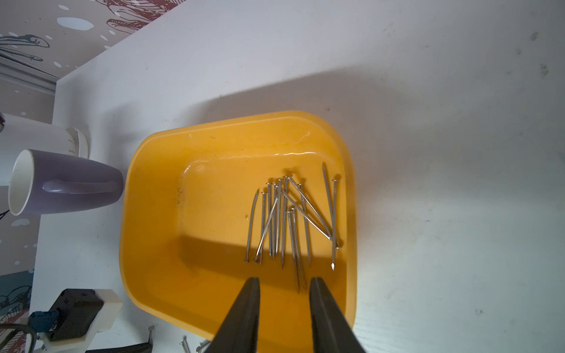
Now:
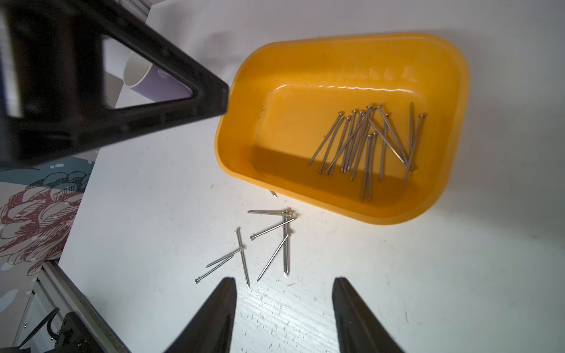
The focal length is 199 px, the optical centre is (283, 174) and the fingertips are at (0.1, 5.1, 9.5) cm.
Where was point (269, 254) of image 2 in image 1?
out of view
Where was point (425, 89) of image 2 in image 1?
[329, 151]
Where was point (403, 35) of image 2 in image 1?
[277, 114]
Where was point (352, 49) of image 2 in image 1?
[235, 129]
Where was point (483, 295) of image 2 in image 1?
out of view
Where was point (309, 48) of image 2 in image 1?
[193, 133]
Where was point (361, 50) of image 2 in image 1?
[245, 129]
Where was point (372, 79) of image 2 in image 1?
[277, 145]
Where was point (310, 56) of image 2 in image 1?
[201, 138]
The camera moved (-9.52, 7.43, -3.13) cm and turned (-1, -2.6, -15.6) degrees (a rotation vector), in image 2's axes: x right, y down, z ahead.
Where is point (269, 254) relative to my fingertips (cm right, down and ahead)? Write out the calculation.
Same point in image 1: out of view, so can't triangulate
Depth by eye ≈ 26.0 cm
Right of the camera ≈ -1.8 cm
Down from the camera ≈ 9.8 cm
Offset = (right, down, depth) - fingertips = (-1.8, 9.8, 26.0) - (0.1, 5.1, 9.5) = (-1.9, 4.7, 16.5) cm
Between the fingers? no
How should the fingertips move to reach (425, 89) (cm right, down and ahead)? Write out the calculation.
Same point in image 1: (329, 151)
Lens distortion: small
Without the rotation = (329, 151) rotated by (1, 2.6, 15.6) degrees = (344, 162)
Shift in x = 344 - 425 = -81 px
Pixels from centre = 344 - 283 = 61 px
Depth = (focal length × move right - pixels from centre × move ahead) / shift = (199 × (-9.52) - 61 × (-3.13)) / (-81) = (-1894.48 - (-190.93)) / (-81) = -1703.55 / (-81) = 21.0 cm
Right of the camera ≈ 15.1 cm
Down from the camera ≈ -8.4 cm
Offset = (right, down, depth) - fingertips = (15.1, -8.4, 21.0) - (0.1, 5.1, 9.5) = (15.0, -13.5, 11.5) cm
Between the fingers? no
